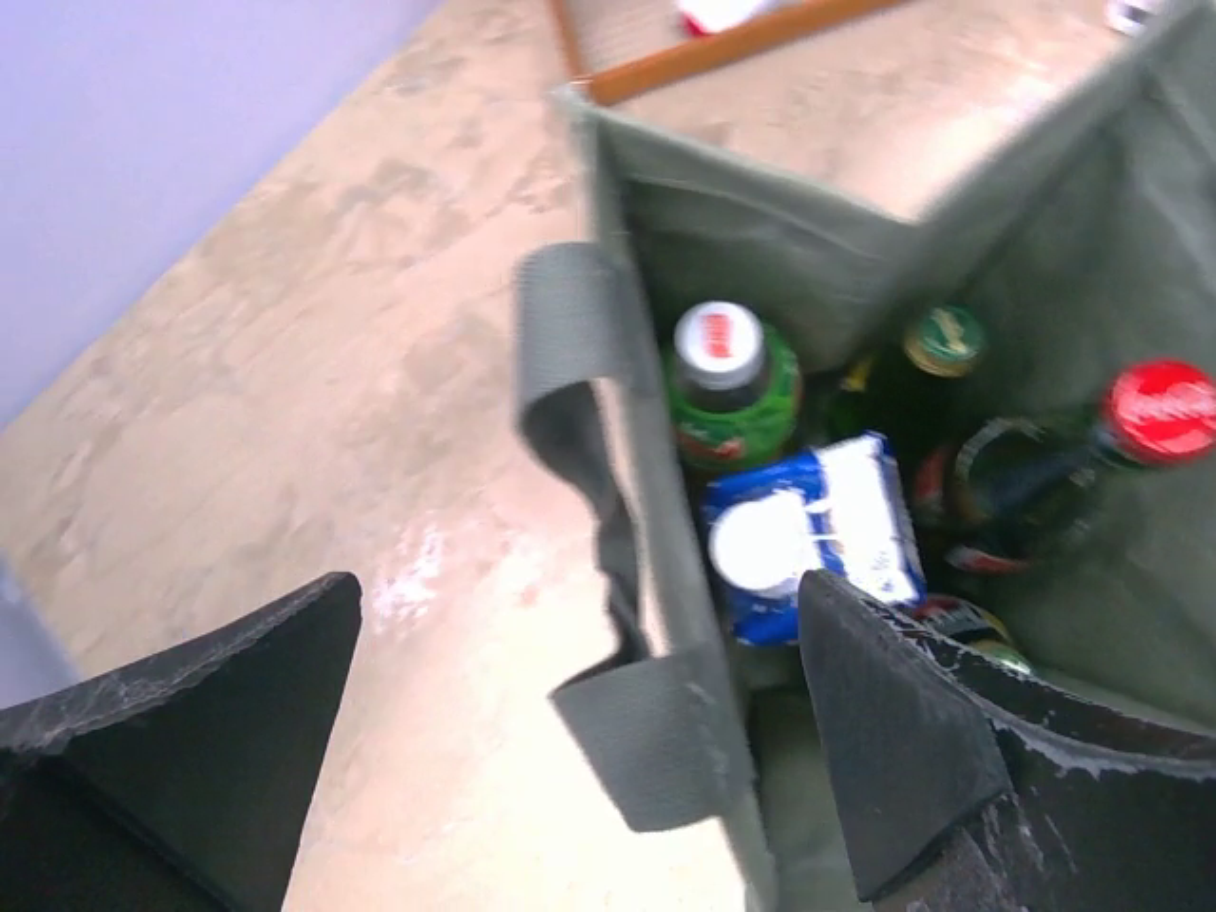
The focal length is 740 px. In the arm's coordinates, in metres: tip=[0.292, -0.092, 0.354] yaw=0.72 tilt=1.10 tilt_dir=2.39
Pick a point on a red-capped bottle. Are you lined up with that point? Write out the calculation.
Red-capped bottle: pixel (1002, 498)
Spot straight below the gripper: (705, 637)
Gap right in the picture ≈ 0.125 m
Gap up in the picture ≈ 0.043 m
Picture right, in the arm's axes = (cos(yaw), sin(yaw)) = (cos(0.72), sin(0.72)) = (0.752, 0.659)
Picture up, in the arm's axes = (-sin(yaw), cos(yaw)) = (-0.659, 0.752)
Move = gap right × picture right + gap up × picture up = 0.125 × (0.752, 0.659) + 0.043 × (-0.659, 0.752) = (0.066, 0.115) m
New position = tip + move = (0.292, -0.092) + (0.066, 0.115) = (0.358, 0.023) m
Distance to move = √(0.066² + 0.115²) = 0.133 m
Lined up (within 0.02 m)? 0.133 ≥ 0.02, so no
